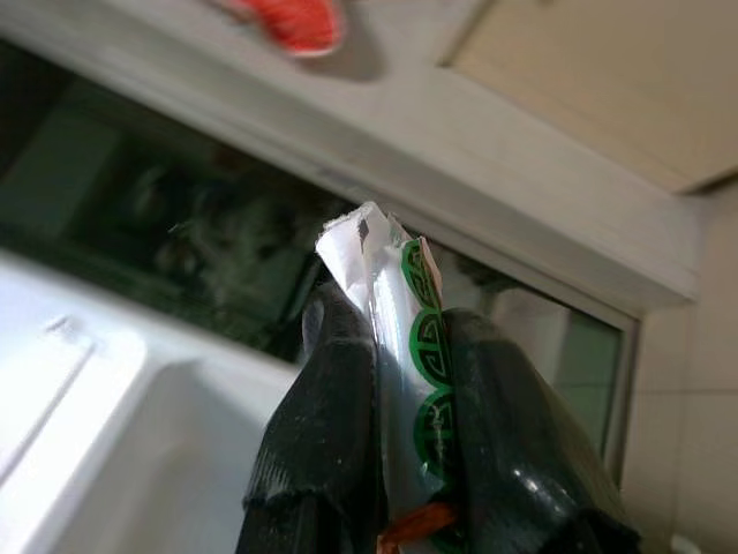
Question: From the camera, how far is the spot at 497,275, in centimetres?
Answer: 104.1

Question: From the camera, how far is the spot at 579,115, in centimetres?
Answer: 92.0

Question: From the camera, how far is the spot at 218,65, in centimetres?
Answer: 84.4

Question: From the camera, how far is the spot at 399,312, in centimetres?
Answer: 7.7

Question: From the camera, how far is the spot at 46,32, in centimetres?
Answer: 93.1

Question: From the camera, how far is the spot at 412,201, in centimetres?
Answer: 92.2

